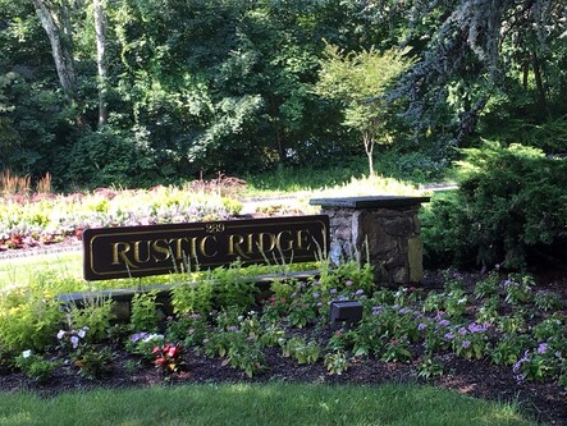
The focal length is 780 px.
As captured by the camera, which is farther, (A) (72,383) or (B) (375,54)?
(B) (375,54)

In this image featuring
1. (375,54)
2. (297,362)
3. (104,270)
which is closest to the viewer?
(297,362)

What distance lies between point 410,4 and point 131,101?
18.8 m

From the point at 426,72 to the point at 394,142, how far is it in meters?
18.1

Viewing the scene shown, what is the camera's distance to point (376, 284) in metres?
6.28

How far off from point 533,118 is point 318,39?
6607 millimetres

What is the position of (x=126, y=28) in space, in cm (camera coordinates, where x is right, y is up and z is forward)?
(-443, 525, 2294)

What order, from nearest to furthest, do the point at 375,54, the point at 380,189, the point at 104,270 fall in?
the point at 104,270 < the point at 380,189 < the point at 375,54

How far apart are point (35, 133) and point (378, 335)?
19.3 metres

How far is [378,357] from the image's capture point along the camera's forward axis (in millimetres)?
4513

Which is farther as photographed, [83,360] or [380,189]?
[380,189]

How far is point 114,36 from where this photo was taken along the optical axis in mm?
23409

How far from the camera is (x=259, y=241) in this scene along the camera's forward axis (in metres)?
6.44

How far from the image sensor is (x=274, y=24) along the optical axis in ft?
75.1

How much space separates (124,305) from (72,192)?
15266mm

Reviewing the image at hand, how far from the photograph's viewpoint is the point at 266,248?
6475mm

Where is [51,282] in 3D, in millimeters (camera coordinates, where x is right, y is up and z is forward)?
(-1741, -528, 6117)

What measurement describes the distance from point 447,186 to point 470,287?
37.0ft

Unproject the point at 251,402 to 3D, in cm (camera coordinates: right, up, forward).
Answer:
(-15, -94, 386)

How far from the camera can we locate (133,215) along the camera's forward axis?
12711 millimetres

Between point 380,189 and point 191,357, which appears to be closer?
point 191,357

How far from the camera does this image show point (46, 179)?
18.6m

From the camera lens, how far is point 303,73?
73.6ft
